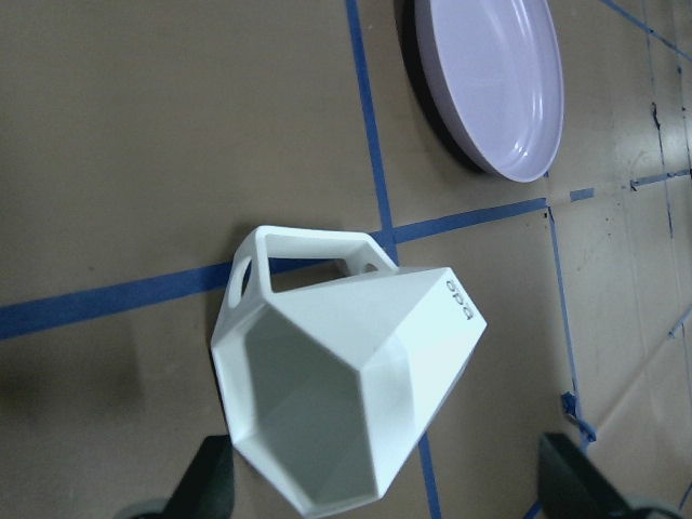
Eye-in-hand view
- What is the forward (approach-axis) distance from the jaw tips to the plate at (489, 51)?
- 25.3 cm
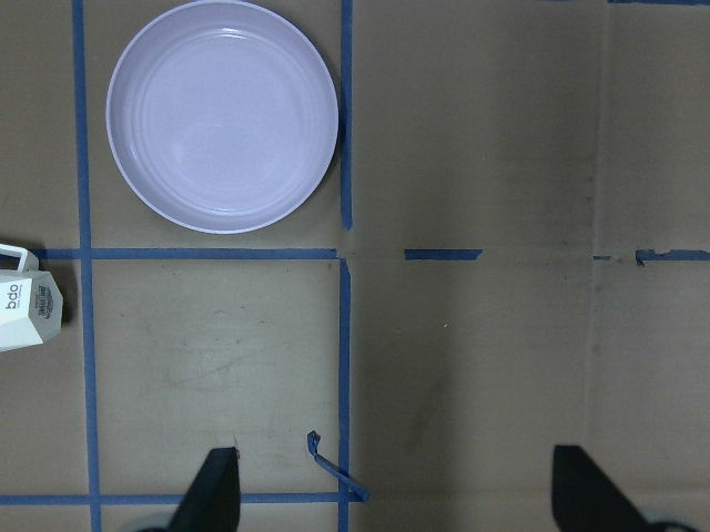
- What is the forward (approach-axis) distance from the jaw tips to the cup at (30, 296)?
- 26.5 cm
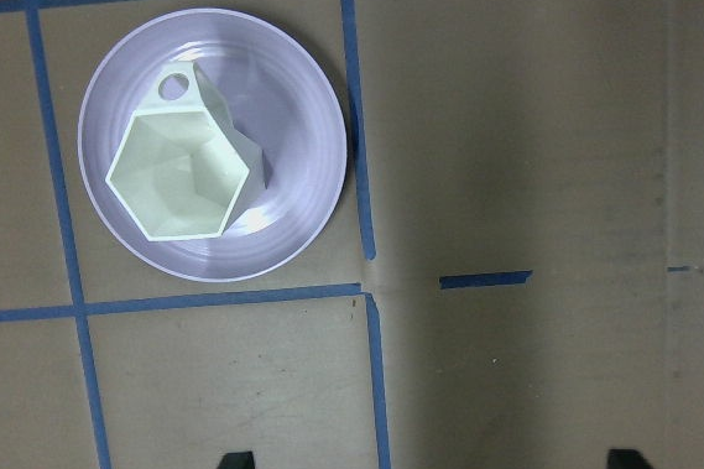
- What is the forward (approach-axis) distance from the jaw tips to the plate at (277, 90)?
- 29.6 cm
